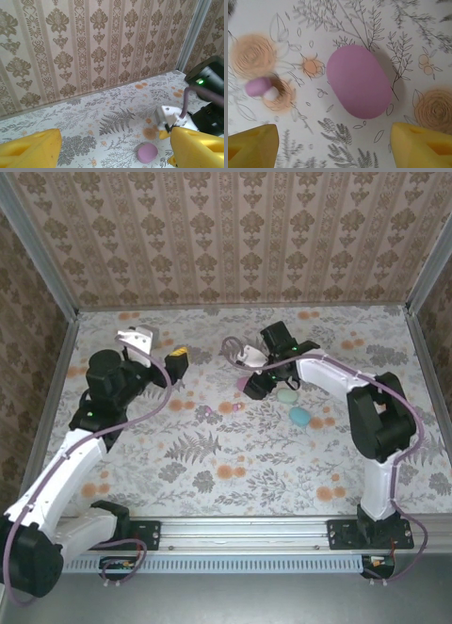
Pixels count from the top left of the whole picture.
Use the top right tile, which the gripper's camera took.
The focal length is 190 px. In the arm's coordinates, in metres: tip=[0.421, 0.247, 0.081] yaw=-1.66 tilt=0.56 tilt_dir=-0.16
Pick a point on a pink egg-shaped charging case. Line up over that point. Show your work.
Pink egg-shaped charging case: at (358, 81)
Going straight down, the gripper lands at: (330, 112)
Gap right in the image: about 0.021 m
Gap up in the image: about 0.027 m
Image right, in the arm's axes = (cos(yaw), sin(yaw)) = (cos(-1.66), sin(-1.66)) = (-0.089, -0.996)
Image up, in the arm's axes = (-sin(yaw), cos(yaw)) = (0.996, -0.089)
Move = gap right * image right + gap up * image up = 0.021 * (-0.089, -0.996) + 0.027 * (0.996, -0.089) = (0.025, -0.023) m
Goal = tip + move = (0.421, 0.247) + (0.025, -0.023) = (0.446, 0.224) m
Length of the move = sqrt(0.025^2 + (-0.023)^2) = 0.034 m
Already lined up (within 0.02 m)? 0.034 >= 0.02, so no
